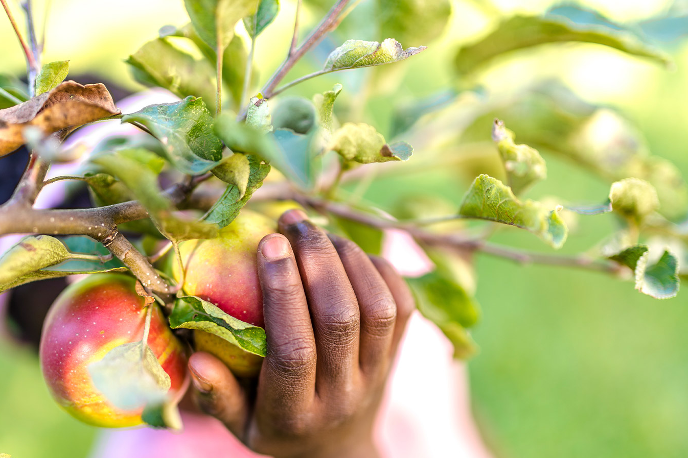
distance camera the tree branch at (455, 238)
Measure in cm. 40.9
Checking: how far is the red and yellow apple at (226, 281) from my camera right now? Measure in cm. 32.1
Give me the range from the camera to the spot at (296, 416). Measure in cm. 35.2
